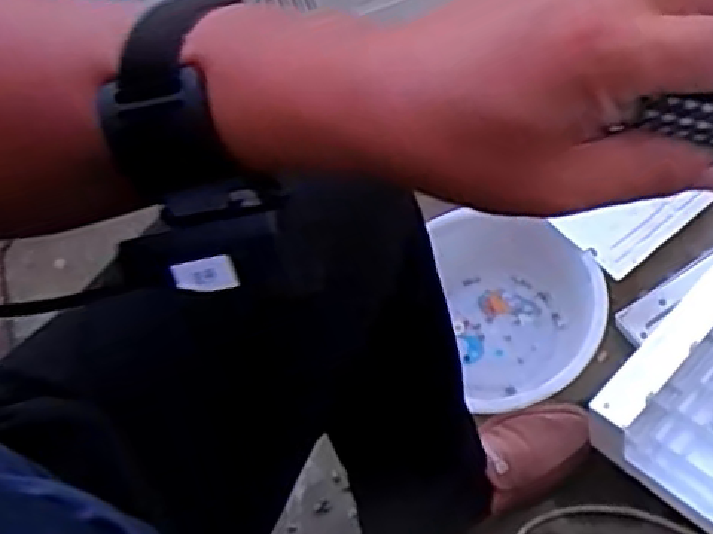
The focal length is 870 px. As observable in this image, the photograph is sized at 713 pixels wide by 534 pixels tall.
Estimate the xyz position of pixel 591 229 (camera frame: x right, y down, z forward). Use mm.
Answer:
(279, -43, 995)

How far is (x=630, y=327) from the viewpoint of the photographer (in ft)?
3.14

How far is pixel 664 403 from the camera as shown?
0.88 m

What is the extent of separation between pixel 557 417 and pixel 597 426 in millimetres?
43

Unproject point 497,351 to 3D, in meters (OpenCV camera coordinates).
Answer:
(0.167, 0.097, 1.003)

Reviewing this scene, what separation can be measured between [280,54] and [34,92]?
3.28 inches

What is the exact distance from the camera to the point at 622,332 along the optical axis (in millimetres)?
952

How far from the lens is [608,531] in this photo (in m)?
0.86

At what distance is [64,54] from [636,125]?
192 mm

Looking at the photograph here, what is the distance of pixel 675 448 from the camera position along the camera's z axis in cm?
83.9

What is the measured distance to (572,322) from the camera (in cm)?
99.9

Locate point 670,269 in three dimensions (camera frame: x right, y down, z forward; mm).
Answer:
(370, 5, 976)

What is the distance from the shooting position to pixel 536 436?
889mm

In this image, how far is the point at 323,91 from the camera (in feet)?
0.92

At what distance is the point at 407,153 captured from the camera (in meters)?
0.28

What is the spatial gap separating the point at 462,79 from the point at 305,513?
759mm
